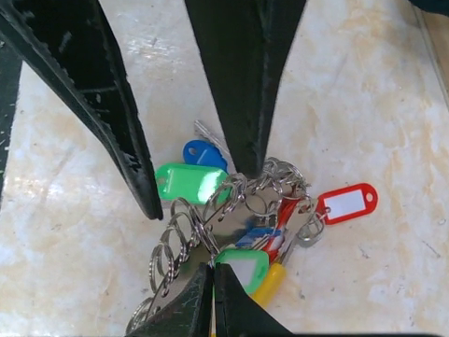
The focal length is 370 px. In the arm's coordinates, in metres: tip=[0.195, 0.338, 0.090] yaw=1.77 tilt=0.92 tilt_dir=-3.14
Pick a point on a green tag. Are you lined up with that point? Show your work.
Green tag: pixel (249, 264)
Spot straight below the gripper: (185, 256)
Offset right in the picture ≈ 0.021 m
Offset up in the picture ≈ 0.000 m
Picture right, in the arm's axes = (cos(yaw), sin(yaw)) = (cos(1.77), sin(1.77)) = (-0.198, 0.980)
Picture up, in the arm's axes = (-sin(yaw), cos(yaw)) = (-0.980, -0.198)
Move = offset right * picture right + offset up * picture up = 0.021 * (-0.198, 0.980) + 0.000 * (-0.980, -0.198) = (-0.004, 0.021) m
New position = tip + move = (0.195, 0.338) + (-0.004, 0.021) = (0.191, 0.359) m
Distance to move = sqrt((-0.004)^2 + 0.021^2) = 0.021 m
Lined up (within 0.02 m)? 0.021 >= 0.02, so no
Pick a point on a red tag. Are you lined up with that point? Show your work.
Red tag: pixel (344, 203)
Spot straight below the gripper: (185, 256)
Offset right in the picture ≈ 0.107 m
Offset up in the picture ≈ 0.035 m
Picture right, in the arm's axes = (cos(yaw), sin(yaw)) = (cos(1.77), sin(1.77)) = (-0.198, 0.980)
Picture up, in the arm's axes = (-sin(yaw), cos(yaw)) = (-0.980, -0.198)
Move = offset right * picture right + offset up * picture up = 0.107 * (-0.198, 0.980) + 0.035 * (-0.980, -0.198) = (-0.055, 0.098) m
New position = tip + move = (0.195, 0.338) + (-0.055, 0.098) = (0.140, 0.436) m
Distance to move = sqrt((-0.055)^2 + 0.098^2) = 0.112 m
Lined up (within 0.02 m)? 0.112 >= 0.02, so no
